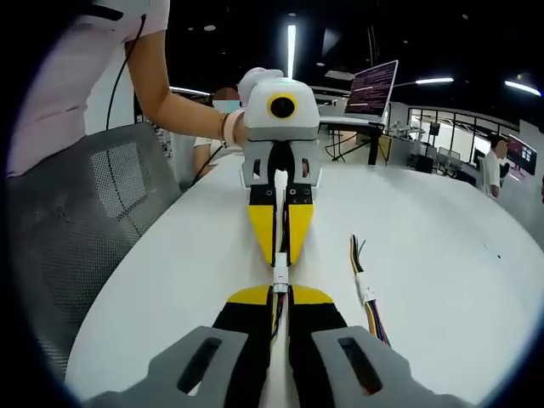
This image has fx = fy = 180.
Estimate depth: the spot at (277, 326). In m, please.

0.110m

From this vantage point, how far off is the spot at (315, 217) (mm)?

251mm

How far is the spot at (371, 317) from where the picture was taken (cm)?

10.8cm

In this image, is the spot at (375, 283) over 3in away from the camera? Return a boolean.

True

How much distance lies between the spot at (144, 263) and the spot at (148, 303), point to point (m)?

0.058m

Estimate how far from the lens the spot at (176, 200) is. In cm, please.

30.4cm

